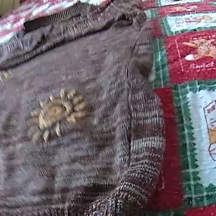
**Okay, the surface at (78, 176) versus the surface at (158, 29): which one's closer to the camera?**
surface at (78, 176)

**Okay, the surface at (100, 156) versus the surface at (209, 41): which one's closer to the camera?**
surface at (100, 156)

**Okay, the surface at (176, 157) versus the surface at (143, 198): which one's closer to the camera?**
surface at (143, 198)

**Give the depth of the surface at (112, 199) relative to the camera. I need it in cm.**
11.4

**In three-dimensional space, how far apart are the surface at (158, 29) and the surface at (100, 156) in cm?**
19.4

